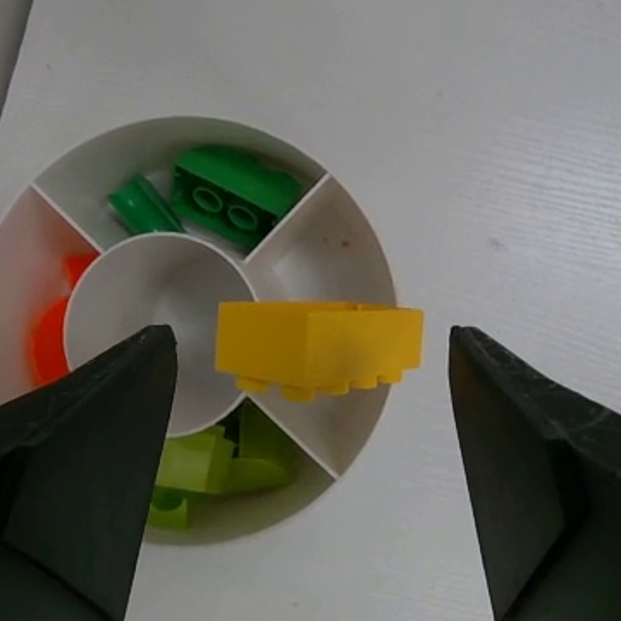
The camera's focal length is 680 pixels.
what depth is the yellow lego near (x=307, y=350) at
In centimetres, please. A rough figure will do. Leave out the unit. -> 17
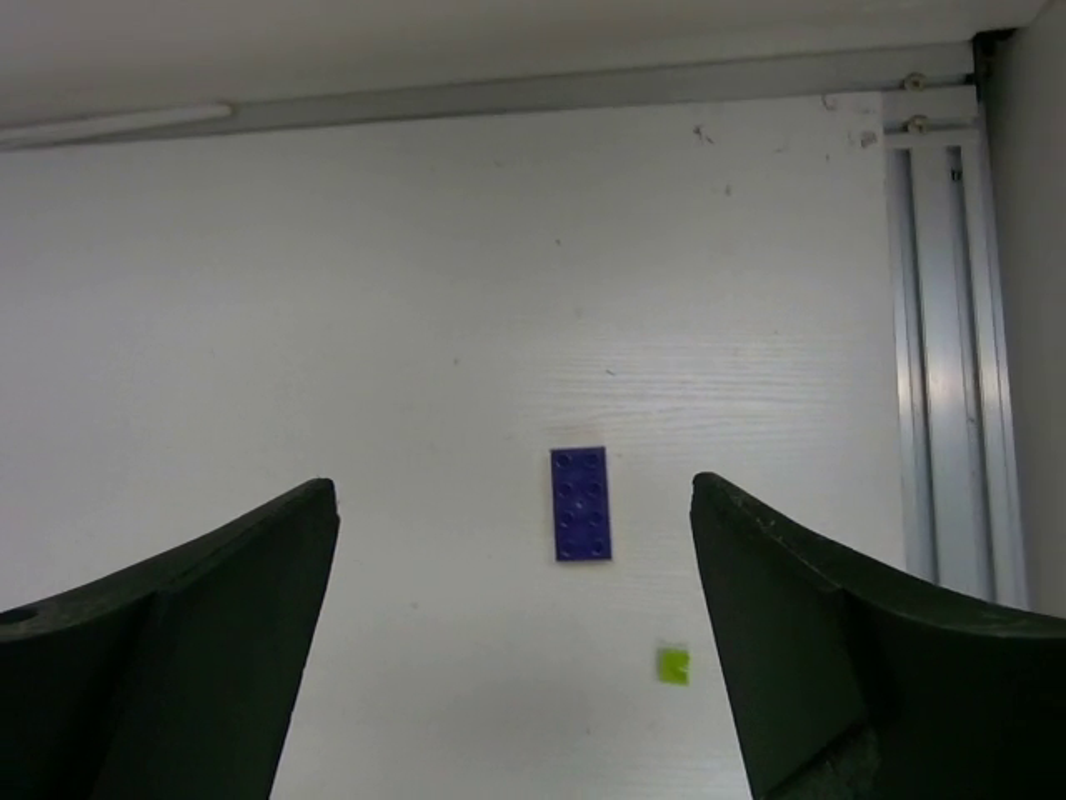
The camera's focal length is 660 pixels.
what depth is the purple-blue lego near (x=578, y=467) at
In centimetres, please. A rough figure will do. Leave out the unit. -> 37
